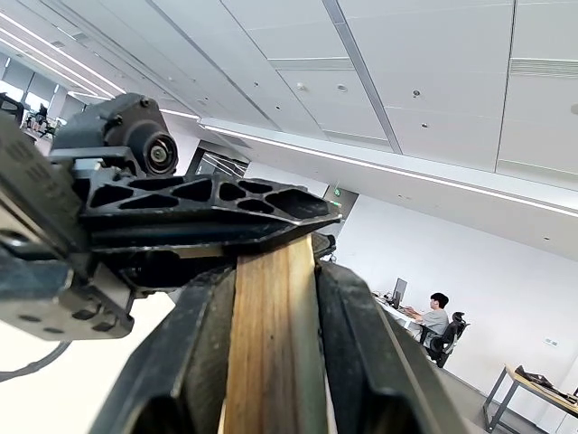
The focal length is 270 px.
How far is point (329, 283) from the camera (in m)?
0.084
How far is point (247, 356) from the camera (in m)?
0.081
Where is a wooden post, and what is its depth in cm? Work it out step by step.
Location: (275, 386)
Edge pixels: (231, 334), (317, 334)
Span in the image = 317 - 231 = 86 px
True span ≈ 2.6 cm
Distance from the camera = focal length × true span / span in the image = 270 × 2.6 / 86 = 8.2 cm
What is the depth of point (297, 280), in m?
0.089
